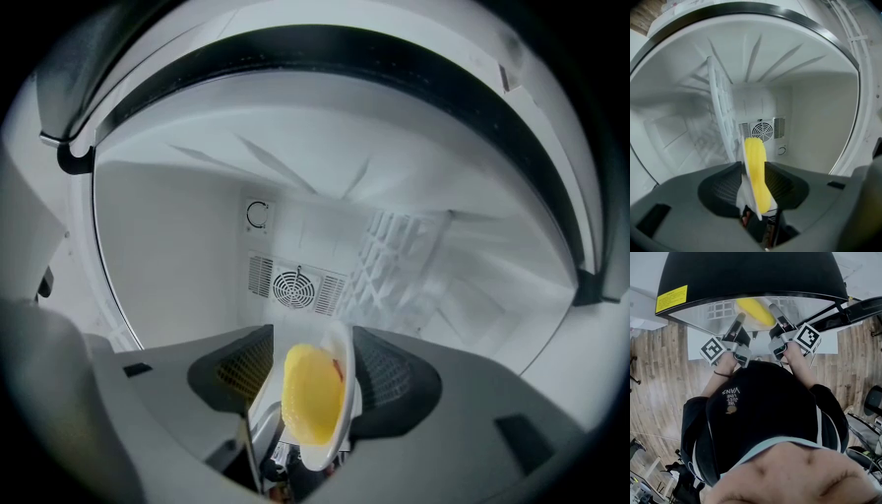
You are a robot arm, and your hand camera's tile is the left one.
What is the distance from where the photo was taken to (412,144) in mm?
26

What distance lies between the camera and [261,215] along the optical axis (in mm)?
242

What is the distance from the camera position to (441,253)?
0.681 ft

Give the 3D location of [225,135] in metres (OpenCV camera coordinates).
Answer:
(-0.029, -0.039, 0.038)

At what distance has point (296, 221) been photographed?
0.779ft

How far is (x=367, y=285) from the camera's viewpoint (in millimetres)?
142

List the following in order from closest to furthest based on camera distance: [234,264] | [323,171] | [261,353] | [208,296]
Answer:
[323,171] → [261,353] → [208,296] → [234,264]

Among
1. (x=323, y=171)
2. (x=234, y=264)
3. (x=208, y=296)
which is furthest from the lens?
(x=234, y=264)

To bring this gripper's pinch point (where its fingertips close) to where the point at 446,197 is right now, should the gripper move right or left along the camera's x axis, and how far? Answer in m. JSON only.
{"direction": "right", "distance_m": 0.058}

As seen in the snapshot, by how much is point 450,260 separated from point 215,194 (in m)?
0.379

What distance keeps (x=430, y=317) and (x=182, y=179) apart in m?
0.411

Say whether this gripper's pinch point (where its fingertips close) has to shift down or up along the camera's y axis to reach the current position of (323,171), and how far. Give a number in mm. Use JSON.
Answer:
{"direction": "up", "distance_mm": 91}

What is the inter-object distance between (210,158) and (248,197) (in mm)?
182

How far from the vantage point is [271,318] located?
30.8 centimetres

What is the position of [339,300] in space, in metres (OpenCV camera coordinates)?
(0.052, 0.092, 0.273)

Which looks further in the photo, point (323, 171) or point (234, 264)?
point (234, 264)

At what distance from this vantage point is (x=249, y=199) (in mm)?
233

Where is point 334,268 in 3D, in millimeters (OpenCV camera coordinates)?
(39, 27, 254)

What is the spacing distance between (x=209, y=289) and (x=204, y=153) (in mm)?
237

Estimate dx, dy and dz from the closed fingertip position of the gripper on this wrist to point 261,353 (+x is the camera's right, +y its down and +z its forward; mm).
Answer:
(-29, 19, -16)

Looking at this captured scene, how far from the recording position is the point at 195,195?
0.148 m

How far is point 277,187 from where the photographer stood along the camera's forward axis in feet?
0.722

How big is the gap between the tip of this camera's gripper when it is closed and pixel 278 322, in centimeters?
23.7

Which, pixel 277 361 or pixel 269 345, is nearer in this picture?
pixel 269 345

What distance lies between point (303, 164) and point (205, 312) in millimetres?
286

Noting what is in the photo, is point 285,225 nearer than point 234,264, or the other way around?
point 285,225

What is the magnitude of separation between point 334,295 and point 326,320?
64 mm
